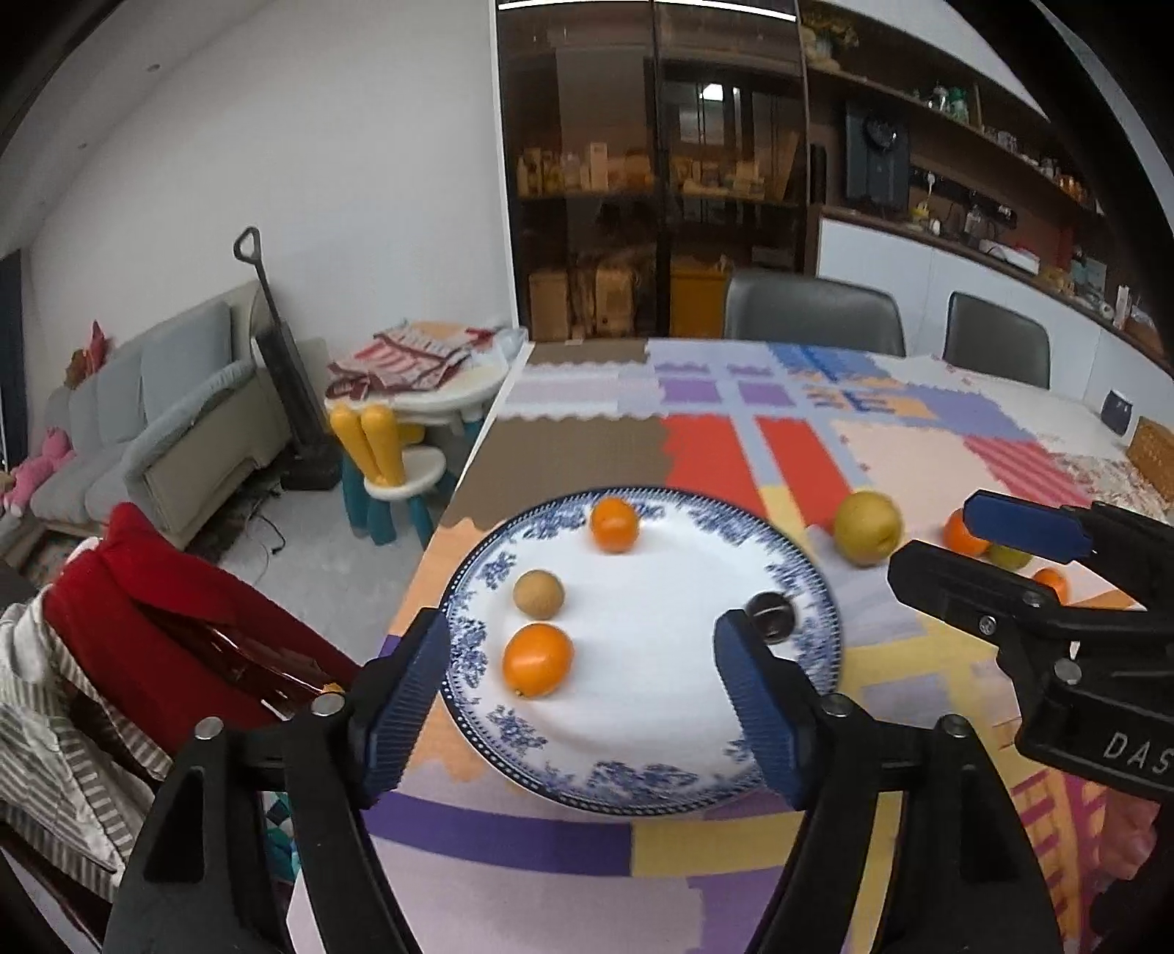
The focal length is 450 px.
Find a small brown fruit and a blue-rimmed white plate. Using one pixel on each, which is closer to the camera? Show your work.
Small brown fruit: at (539, 593), depth ≈ 23.5 cm
Blue-rimmed white plate: at (682, 742), depth ≈ 17.9 cm
Depths: 17.9 < 23.5
Closer: blue-rimmed white plate
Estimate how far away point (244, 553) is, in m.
1.371
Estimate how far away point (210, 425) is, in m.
1.245
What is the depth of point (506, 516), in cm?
32.2
